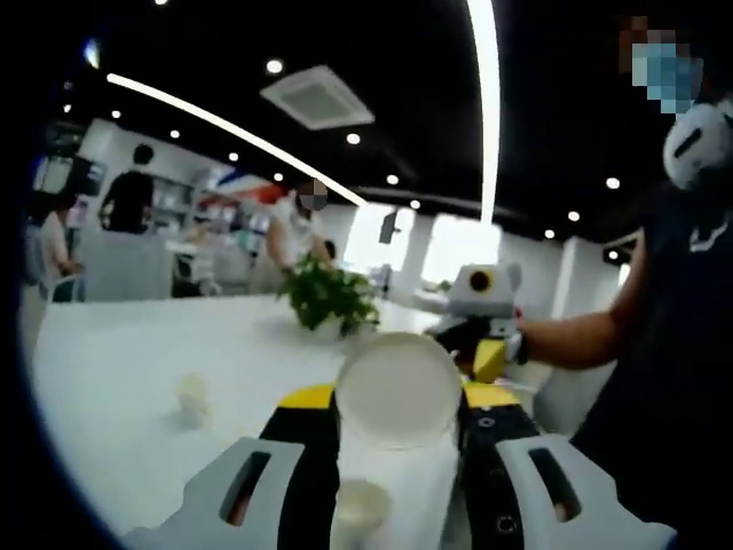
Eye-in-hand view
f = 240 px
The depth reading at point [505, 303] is 24.7 centimeters.
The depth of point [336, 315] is 87.4 centimeters.
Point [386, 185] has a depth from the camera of 524.0 centimeters.
